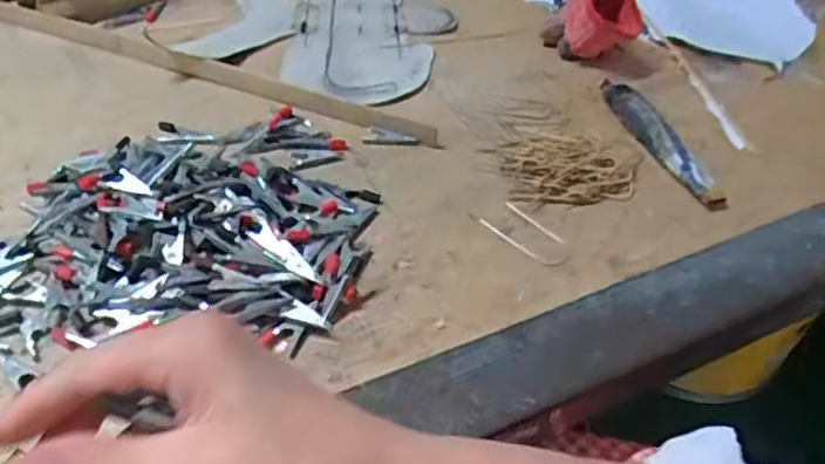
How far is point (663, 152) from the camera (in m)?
0.529
